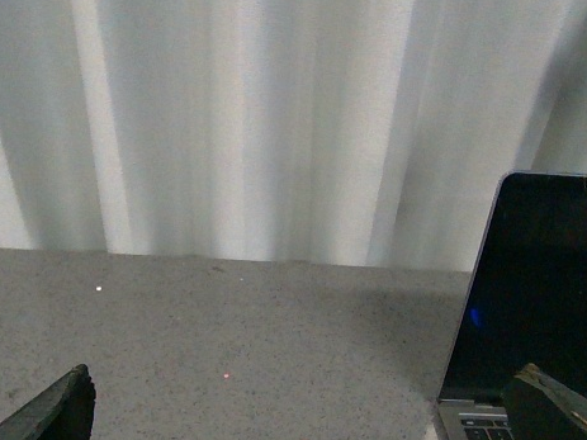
Question: What forward advance puts the fingertips level with the laptop?
Answer: The axial distance from the jaws to the laptop is 24.4 centimeters.

Question: Give me the side offset to the laptop, measured from the fingertips.
Answer: Measured sideways from the fingers, the position of the laptop is 22.6 centimeters to the right.

